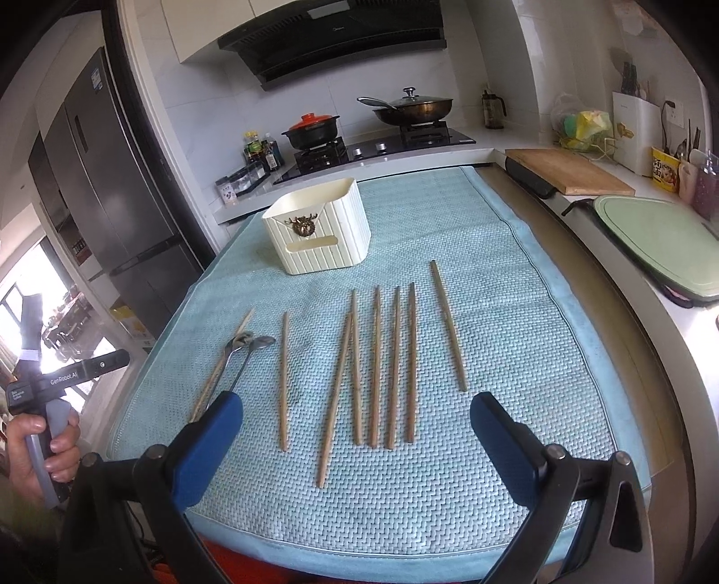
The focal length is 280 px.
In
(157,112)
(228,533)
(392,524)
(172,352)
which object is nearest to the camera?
(392,524)

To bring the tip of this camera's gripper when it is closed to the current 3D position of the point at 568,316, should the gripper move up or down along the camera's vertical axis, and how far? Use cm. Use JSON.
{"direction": "up", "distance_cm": 2.9}

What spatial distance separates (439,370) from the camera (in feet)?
0.950

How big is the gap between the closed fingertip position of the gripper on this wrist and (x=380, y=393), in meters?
0.170

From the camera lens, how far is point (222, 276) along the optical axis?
628 millimetres

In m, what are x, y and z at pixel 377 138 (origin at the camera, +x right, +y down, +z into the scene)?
(0.111, -0.845, 1.165)

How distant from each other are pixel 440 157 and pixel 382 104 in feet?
0.875

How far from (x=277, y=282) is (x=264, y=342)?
0.169 m

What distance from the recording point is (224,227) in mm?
995

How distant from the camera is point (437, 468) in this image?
0.697 feet

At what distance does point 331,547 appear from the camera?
18.2 cm

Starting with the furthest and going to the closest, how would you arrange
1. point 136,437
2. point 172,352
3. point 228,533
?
1. point 172,352
2. point 136,437
3. point 228,533

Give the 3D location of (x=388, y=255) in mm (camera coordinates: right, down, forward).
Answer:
(60, -97, 483)

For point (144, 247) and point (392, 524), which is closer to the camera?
point (392, 524)

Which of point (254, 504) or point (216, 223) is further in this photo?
point (216, 223)

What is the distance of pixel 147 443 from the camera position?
304 millimetres

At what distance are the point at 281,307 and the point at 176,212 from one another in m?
0.808

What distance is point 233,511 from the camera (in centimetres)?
21.7

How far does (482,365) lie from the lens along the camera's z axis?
0.912ft

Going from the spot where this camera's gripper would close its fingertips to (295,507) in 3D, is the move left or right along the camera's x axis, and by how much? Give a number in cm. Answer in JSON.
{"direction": "left", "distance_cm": 5.8}

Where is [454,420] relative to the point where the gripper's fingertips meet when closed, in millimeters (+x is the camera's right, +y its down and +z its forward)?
(95, 71, 114)

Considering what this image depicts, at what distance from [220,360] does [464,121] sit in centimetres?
143.4

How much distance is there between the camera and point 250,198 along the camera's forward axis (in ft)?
3.005

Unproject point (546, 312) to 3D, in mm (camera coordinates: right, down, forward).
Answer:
(248, 2, 296)

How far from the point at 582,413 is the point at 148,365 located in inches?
27.81

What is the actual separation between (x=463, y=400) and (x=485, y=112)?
51.62 inches

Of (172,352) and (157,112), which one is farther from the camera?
(157,112)
